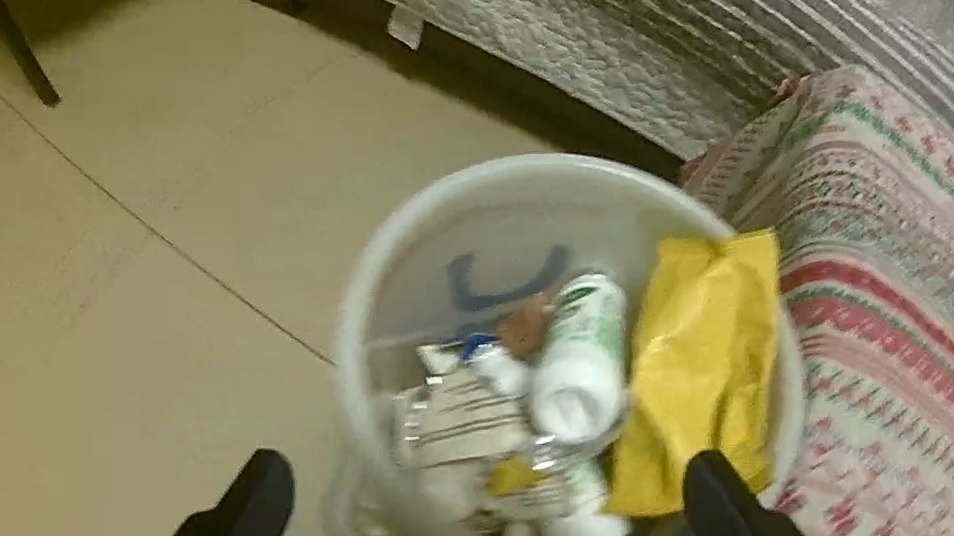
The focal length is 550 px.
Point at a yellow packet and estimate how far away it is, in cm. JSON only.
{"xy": [703, 338], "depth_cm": 20.5}
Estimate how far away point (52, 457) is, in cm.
38.6
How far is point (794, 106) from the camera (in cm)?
36.8
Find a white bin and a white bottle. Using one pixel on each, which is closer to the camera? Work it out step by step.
White bin: pixel (492, 234), depth ≈ 26.4 cm
White bottle: pixel (580, 378), depth ≈ 20.3 cm
Comparison: 20.3 < 26.4
Closer to the camera: white bottle
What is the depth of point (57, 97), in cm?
55.7
